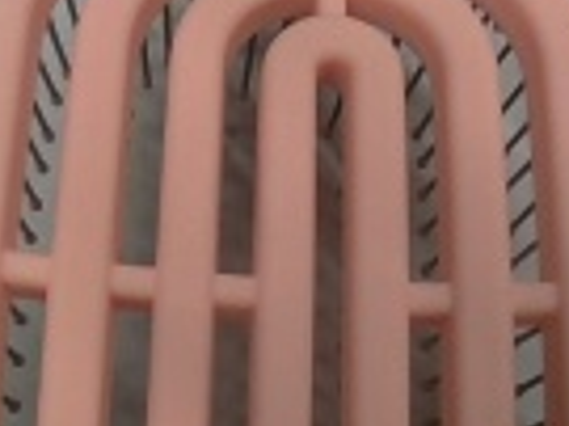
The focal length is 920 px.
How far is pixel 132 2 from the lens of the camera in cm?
8.7

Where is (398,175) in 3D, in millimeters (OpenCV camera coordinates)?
(10, -3, 82)

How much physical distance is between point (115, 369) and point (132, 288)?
0.037 metres

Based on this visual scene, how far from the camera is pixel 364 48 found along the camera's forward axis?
0.281 ft

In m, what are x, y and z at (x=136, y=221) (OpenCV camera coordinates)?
(-0.019, 0.001, 0.120)

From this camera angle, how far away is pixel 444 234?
0.081 meters

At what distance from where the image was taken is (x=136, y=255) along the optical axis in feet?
0.390

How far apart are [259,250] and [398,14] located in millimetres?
27

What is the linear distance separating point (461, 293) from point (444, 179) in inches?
0.42

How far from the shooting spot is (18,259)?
77 mm

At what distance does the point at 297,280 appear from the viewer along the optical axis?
0.256ft

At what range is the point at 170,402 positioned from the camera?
0.074 metres

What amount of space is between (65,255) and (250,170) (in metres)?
0.041

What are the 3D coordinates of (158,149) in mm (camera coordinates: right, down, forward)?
(-17, -8, 120)

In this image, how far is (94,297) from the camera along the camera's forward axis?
0.076 metres

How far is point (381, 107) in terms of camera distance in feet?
0.275
